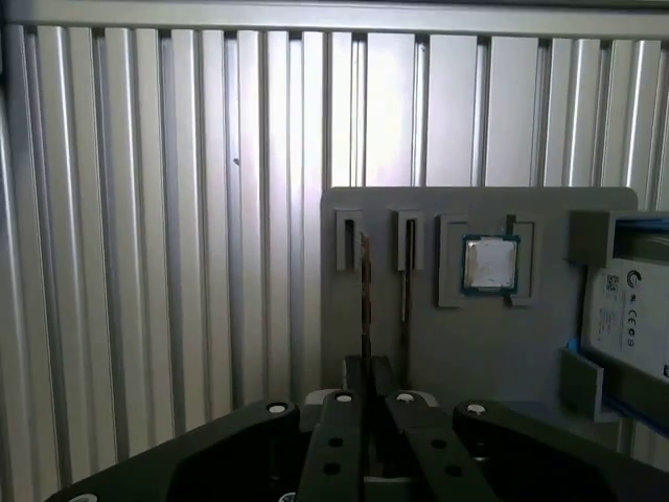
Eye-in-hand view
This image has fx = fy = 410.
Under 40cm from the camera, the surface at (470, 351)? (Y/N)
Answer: Y
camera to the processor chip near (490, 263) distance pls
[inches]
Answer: Depth: 10.0in.
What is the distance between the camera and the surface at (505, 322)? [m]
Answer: The depth is 0.269m.
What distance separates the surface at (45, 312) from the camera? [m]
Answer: That's 0.269m.
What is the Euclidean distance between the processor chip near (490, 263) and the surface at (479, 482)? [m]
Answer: It comes to 0.197m.
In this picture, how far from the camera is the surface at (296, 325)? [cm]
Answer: It's 27.5cm away.
